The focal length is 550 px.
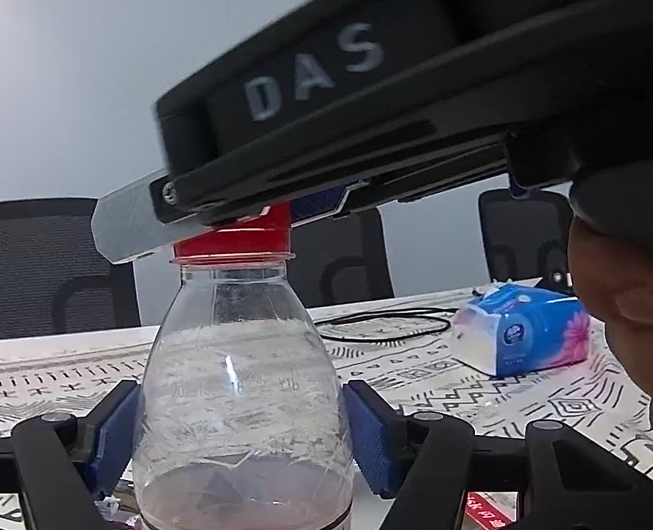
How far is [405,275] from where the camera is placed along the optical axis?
7.364ft

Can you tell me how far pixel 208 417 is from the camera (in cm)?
11.8

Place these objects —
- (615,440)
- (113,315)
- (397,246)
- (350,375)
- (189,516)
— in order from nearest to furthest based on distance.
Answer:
(189,516), (615,440), (350,375), (113,315), (397,246)

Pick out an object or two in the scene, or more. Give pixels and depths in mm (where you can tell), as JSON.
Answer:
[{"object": "bench", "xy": [37, 393], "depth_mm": 533}, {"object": "clear plastic bottle", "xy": [240, 415]}, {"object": "red cap", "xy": [236, 238], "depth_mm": 127}, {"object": "tissue pack", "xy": [523, 330], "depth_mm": 559}, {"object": "black cable", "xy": [383, 323]}]

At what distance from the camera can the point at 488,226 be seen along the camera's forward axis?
1.518 m

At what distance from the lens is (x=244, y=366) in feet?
0.403

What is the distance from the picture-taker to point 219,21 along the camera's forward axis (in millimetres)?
1860

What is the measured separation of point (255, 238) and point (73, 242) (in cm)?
99.7

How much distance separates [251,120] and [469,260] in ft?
7.894

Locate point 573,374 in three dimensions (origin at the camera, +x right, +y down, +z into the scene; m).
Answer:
(0.266, 0.115, 0.536)

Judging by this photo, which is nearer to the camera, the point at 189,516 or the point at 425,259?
the point at 189,516

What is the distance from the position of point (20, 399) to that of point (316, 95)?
56.8cm

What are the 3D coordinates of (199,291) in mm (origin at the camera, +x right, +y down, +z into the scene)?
(-31, 7, 131)

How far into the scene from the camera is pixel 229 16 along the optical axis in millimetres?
1876

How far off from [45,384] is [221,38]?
1.624 meters

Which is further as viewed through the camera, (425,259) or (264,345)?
(425,259)

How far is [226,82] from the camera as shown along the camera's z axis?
0.246 ft

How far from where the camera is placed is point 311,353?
5.17 inches
